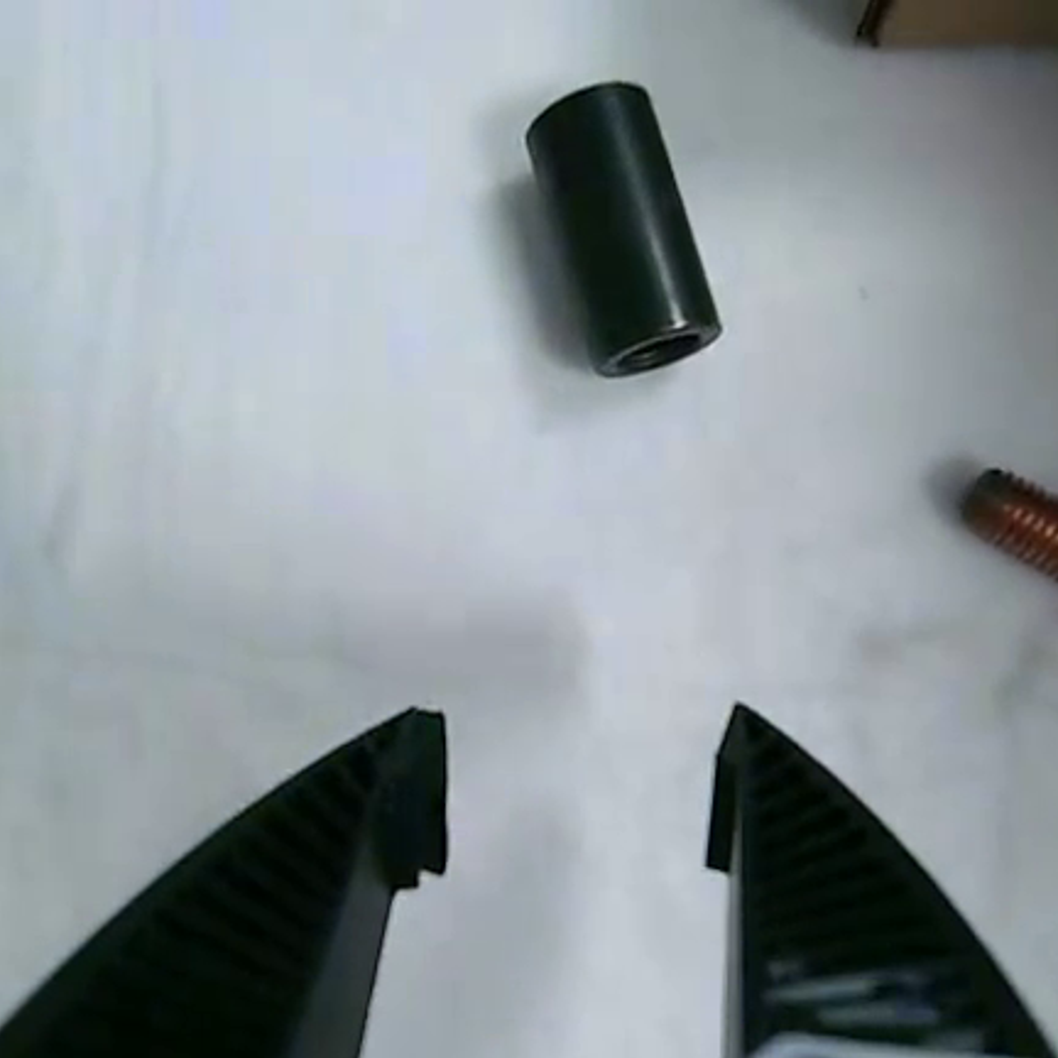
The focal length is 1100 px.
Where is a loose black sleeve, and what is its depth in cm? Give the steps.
Pixel: (620, 226)
Endpoints: (576, 90), (663, 366)
Size in the image = √((663 - 576)² + (366 - 90)²) = 289 px
Real size ≈ 4.0 cm
Distance = focal length · real size / size in the image = 1100 · 4.0 / 289 = 15.2 cm
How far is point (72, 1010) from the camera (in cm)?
8.7
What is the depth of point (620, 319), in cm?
15.4
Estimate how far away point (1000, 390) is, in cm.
16.6
